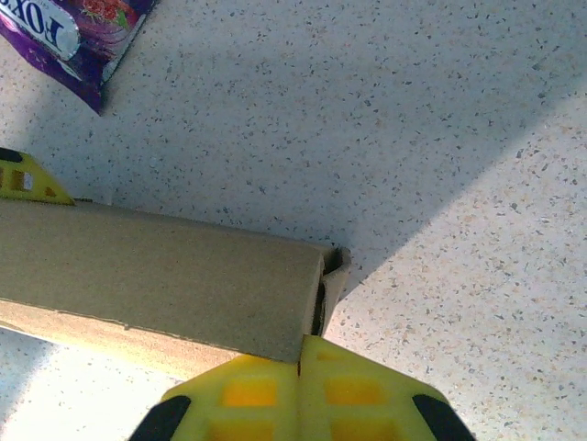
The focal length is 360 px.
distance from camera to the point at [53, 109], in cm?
30.1 centimeters
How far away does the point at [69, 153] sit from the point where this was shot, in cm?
29.7 centimeters
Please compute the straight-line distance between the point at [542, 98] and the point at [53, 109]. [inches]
14.3 inches
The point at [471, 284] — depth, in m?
0.223 meters
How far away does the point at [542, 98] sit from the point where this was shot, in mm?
213 millimeters
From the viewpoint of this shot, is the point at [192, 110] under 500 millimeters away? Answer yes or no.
yes
